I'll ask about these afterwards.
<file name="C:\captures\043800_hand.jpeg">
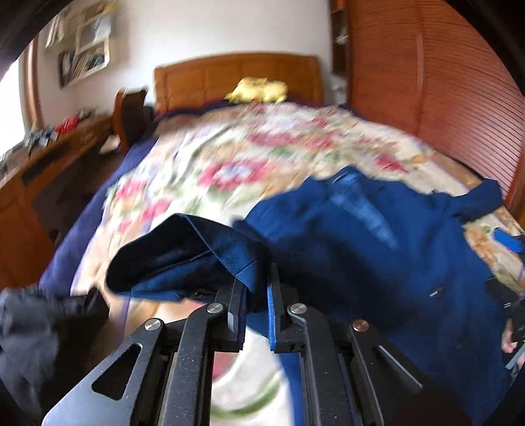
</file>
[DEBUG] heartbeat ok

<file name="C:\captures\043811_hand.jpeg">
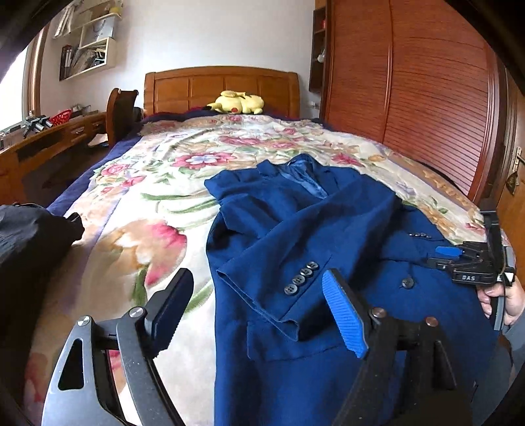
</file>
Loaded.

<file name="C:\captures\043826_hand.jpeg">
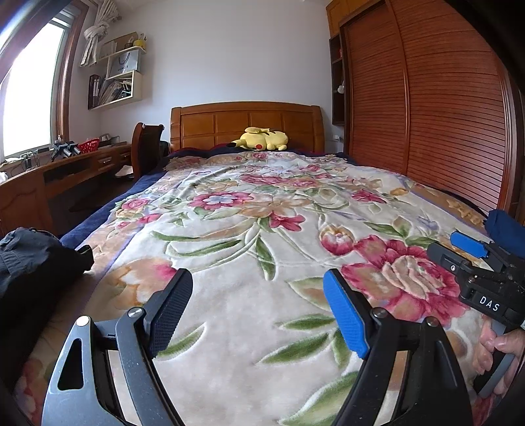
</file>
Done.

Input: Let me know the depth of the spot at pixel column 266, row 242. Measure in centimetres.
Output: About 40.7 cm
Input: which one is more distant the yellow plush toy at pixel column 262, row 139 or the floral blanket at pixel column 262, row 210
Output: The yellow plush toy
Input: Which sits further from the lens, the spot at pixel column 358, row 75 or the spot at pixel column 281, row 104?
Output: The spot at pixel column 281, row 104
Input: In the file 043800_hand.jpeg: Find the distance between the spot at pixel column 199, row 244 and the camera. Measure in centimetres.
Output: About 13.2 cm
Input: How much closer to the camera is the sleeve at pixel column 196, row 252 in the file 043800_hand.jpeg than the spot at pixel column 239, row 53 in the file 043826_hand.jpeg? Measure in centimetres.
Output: 133.9 cm
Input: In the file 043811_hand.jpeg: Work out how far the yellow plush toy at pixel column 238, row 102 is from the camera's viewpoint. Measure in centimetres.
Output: About 140.5 cm
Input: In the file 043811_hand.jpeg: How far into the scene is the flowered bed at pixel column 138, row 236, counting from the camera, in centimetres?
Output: About 28.4 cm
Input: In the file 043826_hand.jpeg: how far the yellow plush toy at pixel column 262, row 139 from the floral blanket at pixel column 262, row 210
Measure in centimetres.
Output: About 115.9 cm
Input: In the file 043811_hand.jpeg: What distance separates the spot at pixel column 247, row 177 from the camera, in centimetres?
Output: About 46.2 cm
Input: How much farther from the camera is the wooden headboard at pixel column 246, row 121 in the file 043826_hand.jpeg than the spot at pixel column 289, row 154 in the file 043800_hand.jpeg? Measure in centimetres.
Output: 104.4 cm
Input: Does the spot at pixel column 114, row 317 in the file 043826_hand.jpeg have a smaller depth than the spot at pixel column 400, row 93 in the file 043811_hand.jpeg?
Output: Yep
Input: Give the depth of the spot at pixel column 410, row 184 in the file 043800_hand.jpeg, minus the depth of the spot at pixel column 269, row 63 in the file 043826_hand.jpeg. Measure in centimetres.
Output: -108.8 cm
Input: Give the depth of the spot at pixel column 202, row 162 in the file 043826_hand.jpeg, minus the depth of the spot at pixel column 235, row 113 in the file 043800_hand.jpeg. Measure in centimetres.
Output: 18.4 cm
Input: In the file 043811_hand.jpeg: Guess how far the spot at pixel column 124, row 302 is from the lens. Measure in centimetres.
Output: About 18.5 cm
